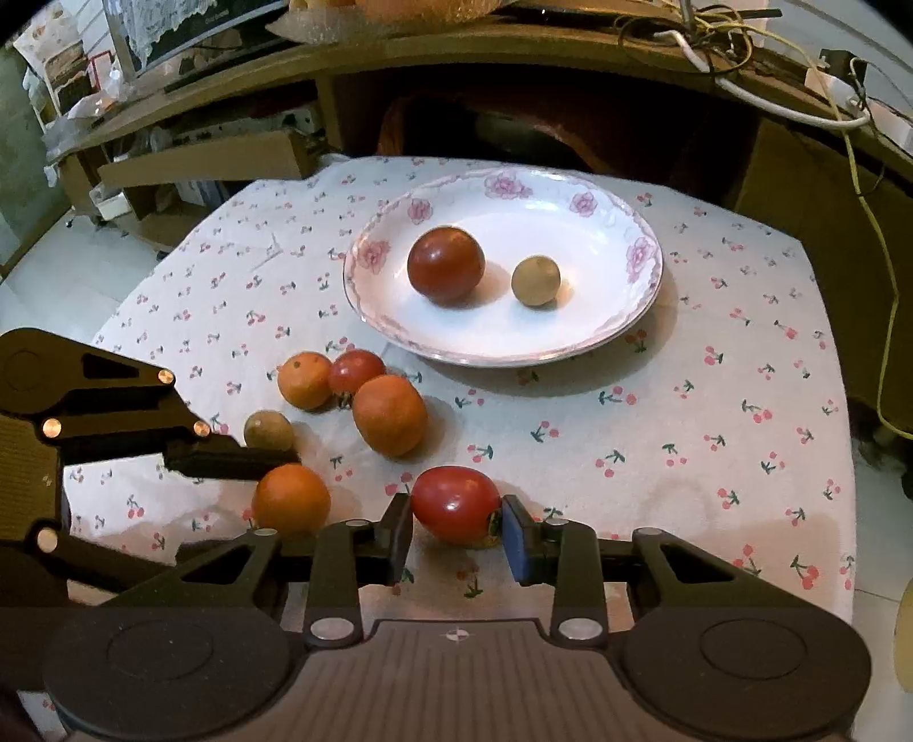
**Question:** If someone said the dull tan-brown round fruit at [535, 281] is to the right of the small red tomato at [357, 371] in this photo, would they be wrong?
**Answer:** no

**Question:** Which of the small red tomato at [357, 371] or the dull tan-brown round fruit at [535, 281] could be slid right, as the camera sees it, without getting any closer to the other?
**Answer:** the dull tan-brown round fruit

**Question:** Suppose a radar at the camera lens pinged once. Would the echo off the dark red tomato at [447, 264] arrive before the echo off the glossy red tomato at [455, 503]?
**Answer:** no

